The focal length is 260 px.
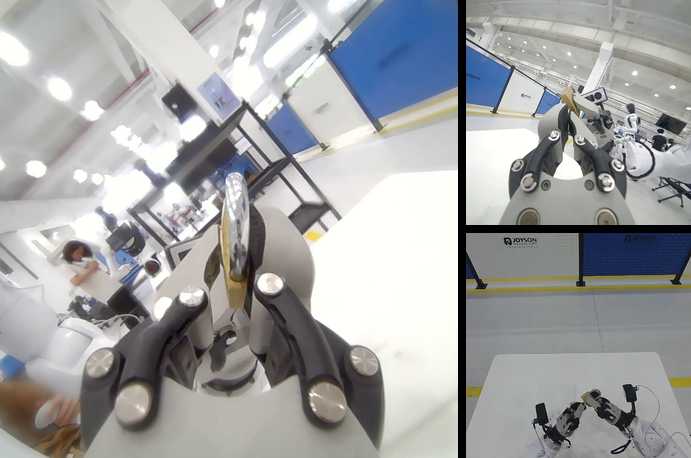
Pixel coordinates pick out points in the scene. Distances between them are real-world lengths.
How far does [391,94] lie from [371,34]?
23.24 inches

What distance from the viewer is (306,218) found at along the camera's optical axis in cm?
138.7

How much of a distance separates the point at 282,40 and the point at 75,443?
227.56 inches

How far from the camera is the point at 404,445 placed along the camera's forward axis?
22.6 cm

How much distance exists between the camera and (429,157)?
5.603 ft

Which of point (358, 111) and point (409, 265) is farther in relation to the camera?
point (358, 111)

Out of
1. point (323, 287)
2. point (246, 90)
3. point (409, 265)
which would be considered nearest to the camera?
point (409, 265)

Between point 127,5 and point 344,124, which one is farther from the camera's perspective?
point 344,124

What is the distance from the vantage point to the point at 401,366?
286mm

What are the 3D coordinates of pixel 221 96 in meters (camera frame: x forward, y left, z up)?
(2.933, 0.093, 1.545)

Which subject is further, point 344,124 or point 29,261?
point 29,261

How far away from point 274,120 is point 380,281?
4.431m

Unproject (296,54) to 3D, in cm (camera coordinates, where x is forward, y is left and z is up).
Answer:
(457.6, -123.1, 323.9)

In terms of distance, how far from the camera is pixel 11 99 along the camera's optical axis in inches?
126.57

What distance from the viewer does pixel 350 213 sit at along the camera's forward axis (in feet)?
2.185

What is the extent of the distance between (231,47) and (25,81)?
3467mm

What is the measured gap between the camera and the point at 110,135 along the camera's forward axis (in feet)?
16.651

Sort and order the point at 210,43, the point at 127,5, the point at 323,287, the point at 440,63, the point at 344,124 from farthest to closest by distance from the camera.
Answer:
the point at 210,43, the point at 344,124, the point at 127,5, the point at 440,63, the point at 323,287

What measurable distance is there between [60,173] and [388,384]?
6073mm

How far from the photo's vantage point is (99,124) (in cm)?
469.7

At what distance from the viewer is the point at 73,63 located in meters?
3.451

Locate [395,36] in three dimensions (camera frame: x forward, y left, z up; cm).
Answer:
(190.2, -134.2, 156.1)

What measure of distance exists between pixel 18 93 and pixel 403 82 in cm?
445.6
